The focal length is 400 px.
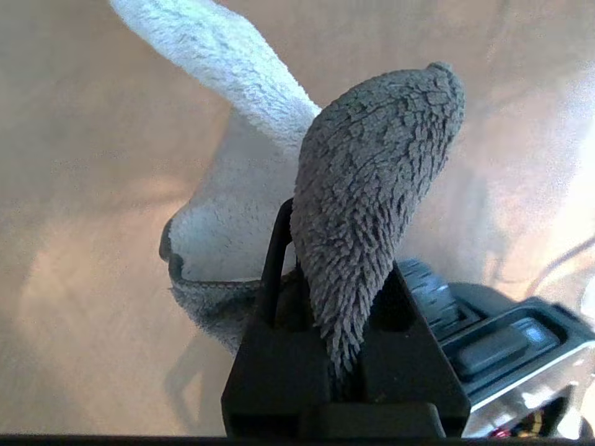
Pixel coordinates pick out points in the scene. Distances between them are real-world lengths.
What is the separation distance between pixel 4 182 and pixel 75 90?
104 mm

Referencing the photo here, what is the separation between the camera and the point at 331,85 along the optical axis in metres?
0.431

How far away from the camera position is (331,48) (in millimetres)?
411

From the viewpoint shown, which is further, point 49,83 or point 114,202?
point 114,202

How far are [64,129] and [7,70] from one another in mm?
58

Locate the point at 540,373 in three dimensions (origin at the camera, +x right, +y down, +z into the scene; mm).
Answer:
(258, 161, 428)

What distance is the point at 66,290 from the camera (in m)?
0.422

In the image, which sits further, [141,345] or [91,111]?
[141,345]

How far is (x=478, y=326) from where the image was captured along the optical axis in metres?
0.482

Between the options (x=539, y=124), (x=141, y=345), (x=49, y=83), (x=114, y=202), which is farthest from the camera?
(x=539, y=124)

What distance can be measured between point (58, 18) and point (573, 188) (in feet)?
2.620

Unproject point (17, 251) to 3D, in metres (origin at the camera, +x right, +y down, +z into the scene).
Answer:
(-0.271, 0.028, 0.379)

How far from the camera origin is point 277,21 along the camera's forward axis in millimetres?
376

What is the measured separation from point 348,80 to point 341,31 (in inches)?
1.97

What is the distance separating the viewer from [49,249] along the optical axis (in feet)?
1.282

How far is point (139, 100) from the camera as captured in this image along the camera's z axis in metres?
0.357

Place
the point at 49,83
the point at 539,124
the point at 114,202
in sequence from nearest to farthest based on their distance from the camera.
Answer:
1. the point at 49,83
2. the point at 114,202
3. the point at 539,124

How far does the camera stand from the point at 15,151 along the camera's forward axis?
335mm

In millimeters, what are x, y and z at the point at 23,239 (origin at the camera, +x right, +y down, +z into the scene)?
(-262, 16, 375)

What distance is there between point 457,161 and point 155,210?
16.04 inches

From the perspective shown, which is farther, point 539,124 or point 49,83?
point 539,124

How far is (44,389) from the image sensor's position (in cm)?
47.9

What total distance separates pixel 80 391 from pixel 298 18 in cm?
51.0
